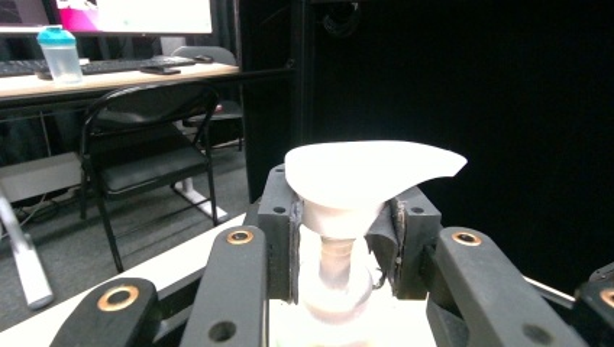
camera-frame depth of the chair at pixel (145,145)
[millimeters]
It's roughly 1248 mm from the lens.

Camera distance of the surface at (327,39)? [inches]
Depth: 50 in.

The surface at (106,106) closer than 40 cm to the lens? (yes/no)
no

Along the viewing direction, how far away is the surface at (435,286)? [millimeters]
The surface at (435,286) sits about 76 mm away.

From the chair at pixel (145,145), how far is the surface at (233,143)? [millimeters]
roughly 1179 mm

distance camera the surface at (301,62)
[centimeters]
Roughly 129 cm from the viewpoint.

